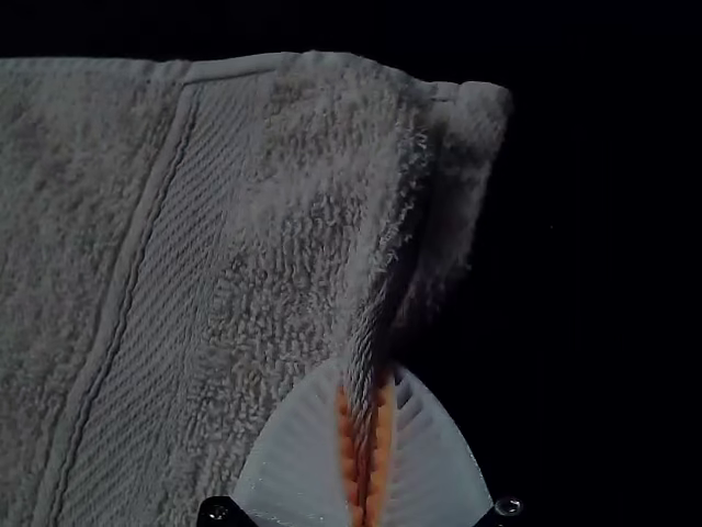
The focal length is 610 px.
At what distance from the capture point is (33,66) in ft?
0.646
